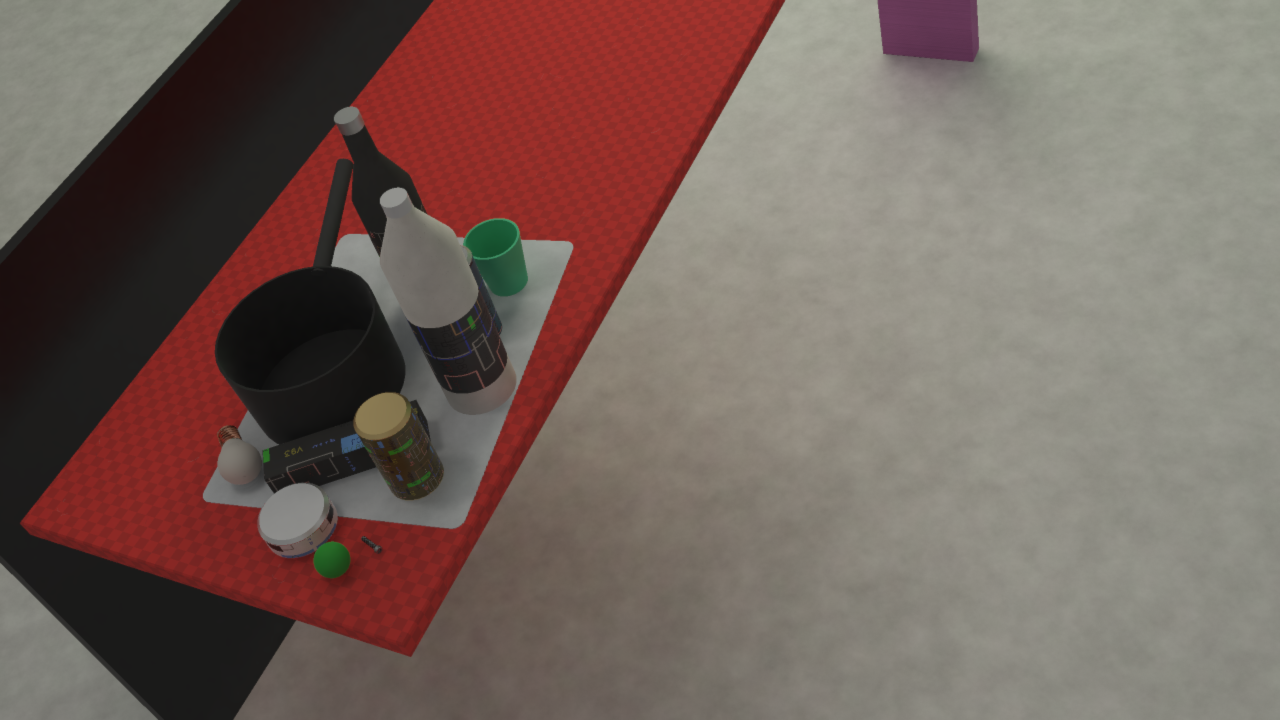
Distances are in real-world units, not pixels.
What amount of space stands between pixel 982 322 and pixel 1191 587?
623 millimetres

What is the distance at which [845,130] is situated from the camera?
2956 mm

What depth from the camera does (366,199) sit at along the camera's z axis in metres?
1.665

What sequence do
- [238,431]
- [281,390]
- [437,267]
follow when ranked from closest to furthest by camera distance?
[437,267] → [281,390] → [238,431]

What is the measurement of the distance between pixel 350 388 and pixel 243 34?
0.704 metres

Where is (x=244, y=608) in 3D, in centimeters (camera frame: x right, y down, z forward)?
(-64.4, 40.5, 230.3)

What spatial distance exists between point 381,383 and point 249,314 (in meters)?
0.200

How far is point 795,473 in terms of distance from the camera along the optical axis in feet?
7.903

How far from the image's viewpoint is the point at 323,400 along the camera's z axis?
163.3 centimetres

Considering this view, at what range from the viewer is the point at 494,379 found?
1.648 metres

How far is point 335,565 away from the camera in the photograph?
5.044 ft

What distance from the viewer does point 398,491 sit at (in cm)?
159.7

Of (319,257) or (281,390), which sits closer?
(281,390)

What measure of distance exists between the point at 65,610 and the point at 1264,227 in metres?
2.087

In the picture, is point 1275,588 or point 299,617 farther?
point 1275,588

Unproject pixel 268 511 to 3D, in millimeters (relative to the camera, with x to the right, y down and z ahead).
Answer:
(-420, 171, 1600)

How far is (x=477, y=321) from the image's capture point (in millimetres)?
1587
